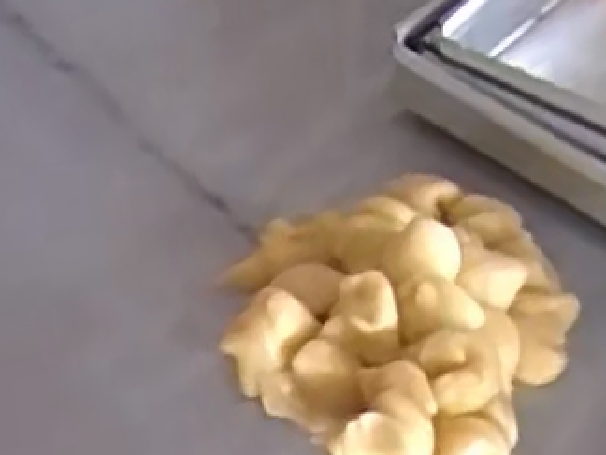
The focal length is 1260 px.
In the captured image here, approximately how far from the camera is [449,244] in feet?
1.17

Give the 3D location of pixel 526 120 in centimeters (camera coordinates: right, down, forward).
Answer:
(7.0, -3.3, 38.9)

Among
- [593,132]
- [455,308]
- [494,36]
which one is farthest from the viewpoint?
[494,36]

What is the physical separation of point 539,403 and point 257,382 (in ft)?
0.26

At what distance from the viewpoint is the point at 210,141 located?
0.42 meters

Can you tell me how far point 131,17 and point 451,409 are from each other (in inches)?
8.63

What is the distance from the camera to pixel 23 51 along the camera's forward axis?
0.46 meters

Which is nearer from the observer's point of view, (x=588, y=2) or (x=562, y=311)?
(x=562, y=311)

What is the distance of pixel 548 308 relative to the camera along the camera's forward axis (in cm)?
35.8

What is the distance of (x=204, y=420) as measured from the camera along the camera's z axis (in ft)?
1.17

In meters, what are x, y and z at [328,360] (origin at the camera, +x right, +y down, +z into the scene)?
(0.007, 0.036, 0.346)

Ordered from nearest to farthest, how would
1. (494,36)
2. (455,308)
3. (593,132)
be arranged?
(455,308) → (593,132) → (494,36)

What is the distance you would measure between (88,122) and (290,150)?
70 millimetres

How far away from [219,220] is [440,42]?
9.1cm

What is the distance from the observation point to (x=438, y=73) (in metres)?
0.40

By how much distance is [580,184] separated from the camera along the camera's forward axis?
1.279ft

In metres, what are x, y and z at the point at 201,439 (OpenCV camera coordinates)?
(-0.028, 0.058, 0.351)

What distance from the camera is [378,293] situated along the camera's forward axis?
1.139ft

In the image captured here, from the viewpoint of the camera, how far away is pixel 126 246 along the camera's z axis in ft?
1.29

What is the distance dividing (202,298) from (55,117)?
9.7cm

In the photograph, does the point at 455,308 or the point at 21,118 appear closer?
the point at 455,308

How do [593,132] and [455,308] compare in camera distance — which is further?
[593,132]

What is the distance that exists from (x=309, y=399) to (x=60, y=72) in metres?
0.17
